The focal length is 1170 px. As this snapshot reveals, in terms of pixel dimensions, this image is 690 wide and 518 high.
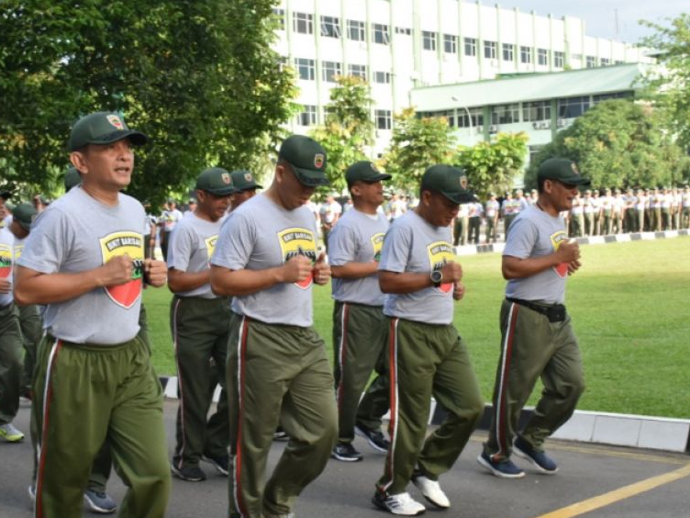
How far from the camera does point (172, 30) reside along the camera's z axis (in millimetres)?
18872

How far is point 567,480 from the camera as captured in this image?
7.26 m

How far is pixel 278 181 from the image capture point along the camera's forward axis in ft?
19.0

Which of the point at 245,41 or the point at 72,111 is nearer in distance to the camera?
the point at 72,111

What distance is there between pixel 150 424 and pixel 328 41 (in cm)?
7544

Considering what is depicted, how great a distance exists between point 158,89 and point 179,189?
2.42 metres

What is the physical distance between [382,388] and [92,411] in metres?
4.01

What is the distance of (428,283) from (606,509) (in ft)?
5.20

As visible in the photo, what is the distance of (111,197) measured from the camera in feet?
15.9

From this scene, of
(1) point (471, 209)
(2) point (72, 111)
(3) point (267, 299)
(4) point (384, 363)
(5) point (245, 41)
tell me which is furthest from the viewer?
(1) point (471, 209)

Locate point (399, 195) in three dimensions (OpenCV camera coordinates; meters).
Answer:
(2.02, -2.35, 43.28)

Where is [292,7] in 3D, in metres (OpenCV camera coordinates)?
(-3.40, -16.19, 75.85)

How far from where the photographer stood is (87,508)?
6.90m

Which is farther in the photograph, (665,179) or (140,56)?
(665,179)

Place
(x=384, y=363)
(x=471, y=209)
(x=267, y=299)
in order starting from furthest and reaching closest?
(x=471, y=209), (x=384, y=363), (x=267, y=299)

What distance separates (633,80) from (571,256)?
62.5 metres

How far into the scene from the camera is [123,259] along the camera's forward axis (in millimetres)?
4658

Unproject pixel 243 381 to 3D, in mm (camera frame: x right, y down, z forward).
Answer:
(-500, 604, 5764)

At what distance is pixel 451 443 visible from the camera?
6.57m

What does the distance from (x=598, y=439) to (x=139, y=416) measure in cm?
468

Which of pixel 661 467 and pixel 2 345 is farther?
pixel 2 345

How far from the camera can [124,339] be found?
4.81 m

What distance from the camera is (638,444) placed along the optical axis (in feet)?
27.2
